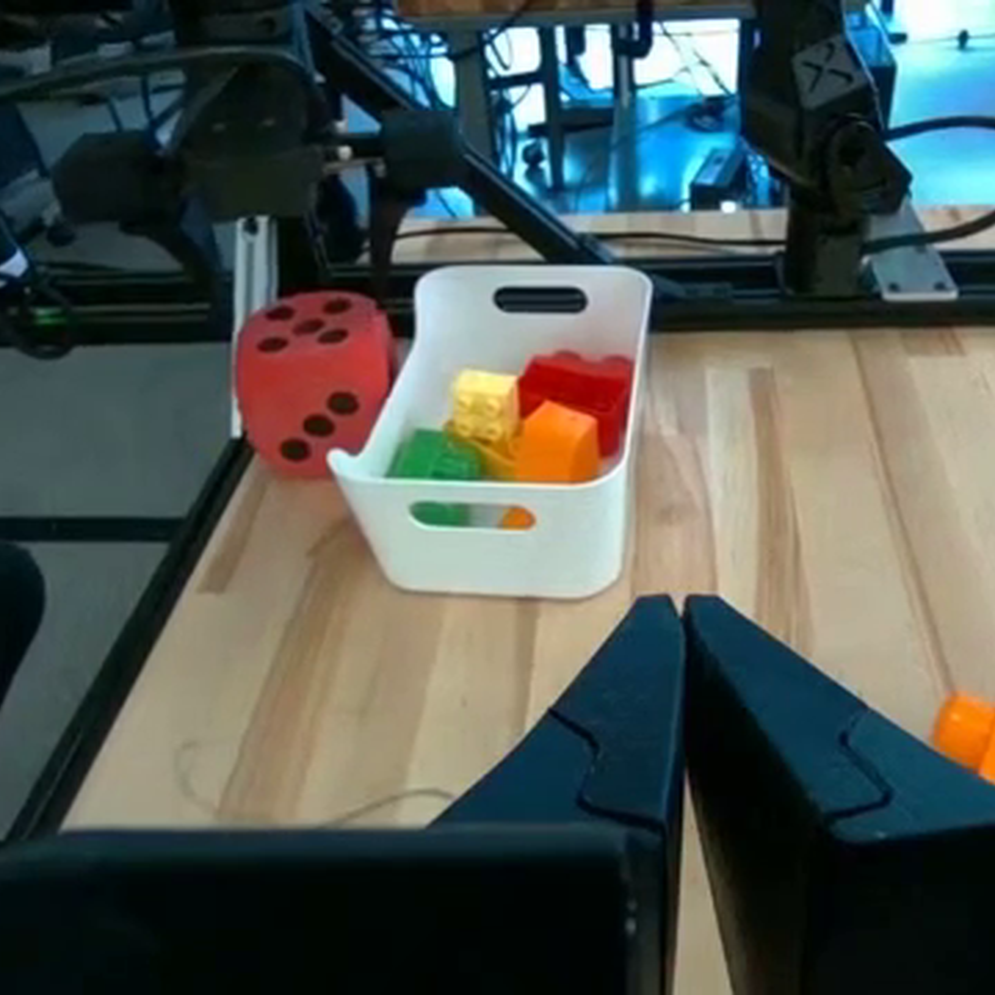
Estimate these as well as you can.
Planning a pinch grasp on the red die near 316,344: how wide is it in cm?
8.4

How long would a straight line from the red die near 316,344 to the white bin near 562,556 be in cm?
18.2

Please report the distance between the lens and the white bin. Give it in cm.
41.8

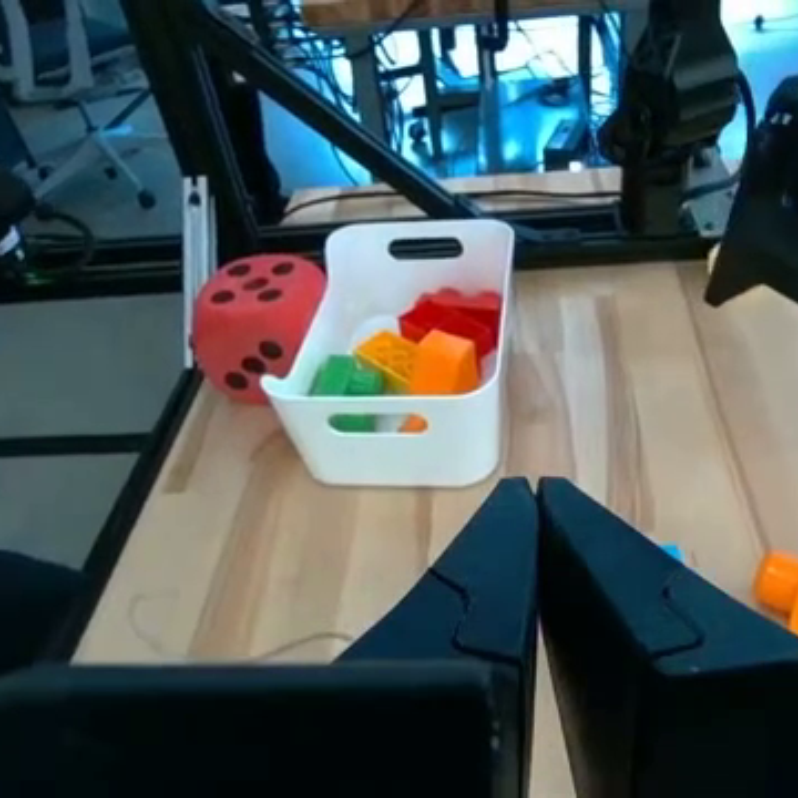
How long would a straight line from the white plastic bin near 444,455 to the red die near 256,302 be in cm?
16.7

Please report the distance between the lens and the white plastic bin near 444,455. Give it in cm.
42.0

